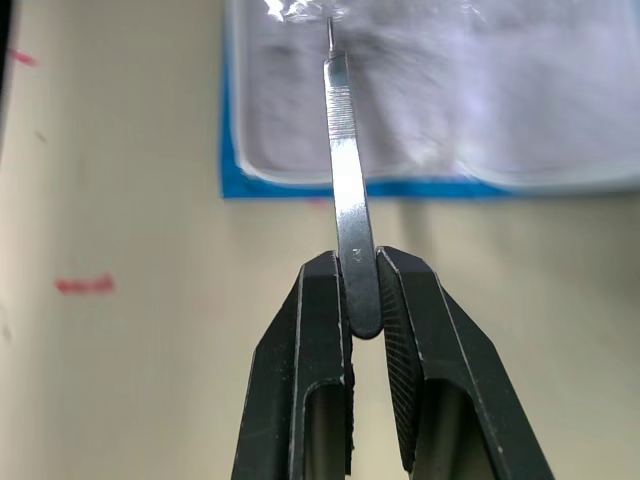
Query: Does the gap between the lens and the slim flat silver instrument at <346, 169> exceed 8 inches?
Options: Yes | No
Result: No
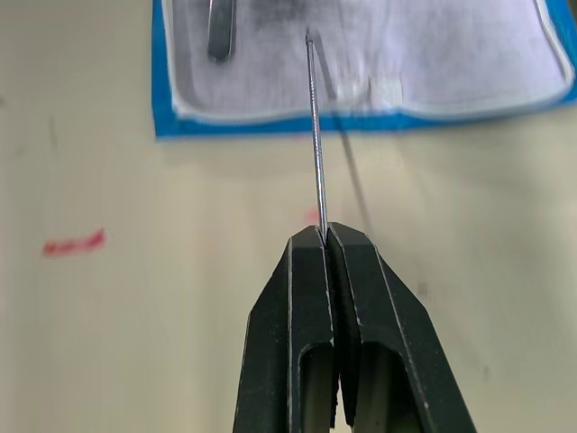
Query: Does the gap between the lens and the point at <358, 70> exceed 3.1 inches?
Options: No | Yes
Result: Yes
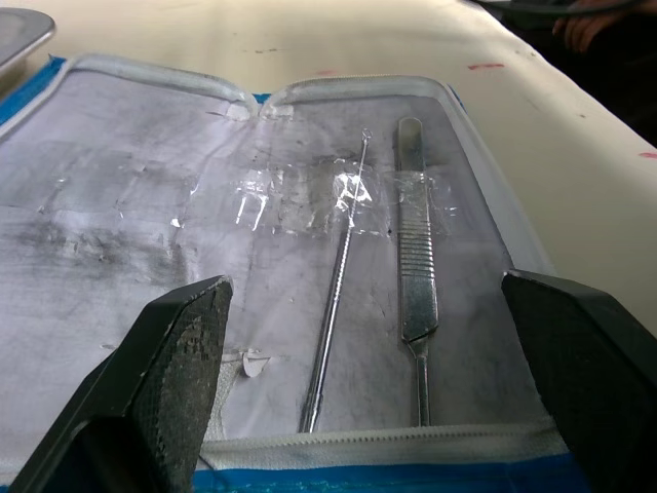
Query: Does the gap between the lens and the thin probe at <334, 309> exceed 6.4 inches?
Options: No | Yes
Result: No
